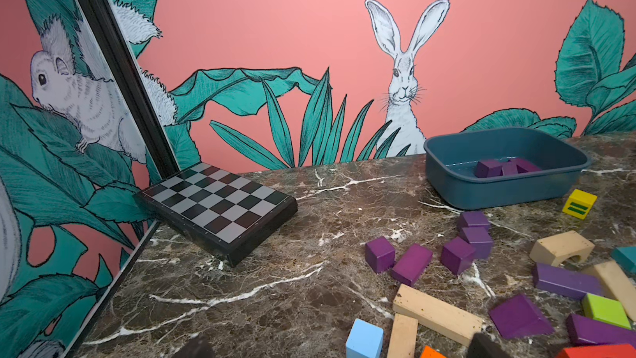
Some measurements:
the purple cube located at x=379, y=249 real width ... 1.6 inches
